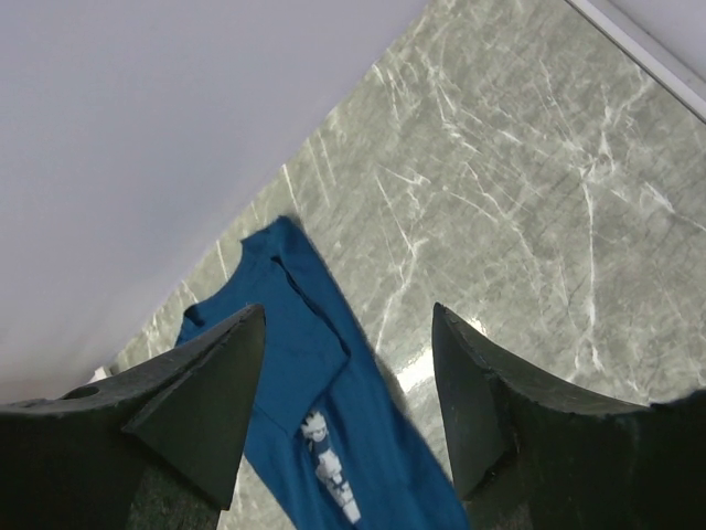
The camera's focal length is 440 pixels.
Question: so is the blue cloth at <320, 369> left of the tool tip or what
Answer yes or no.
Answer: Yes.

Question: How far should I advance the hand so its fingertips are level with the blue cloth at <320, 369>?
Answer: I'd say 14.7 cm.

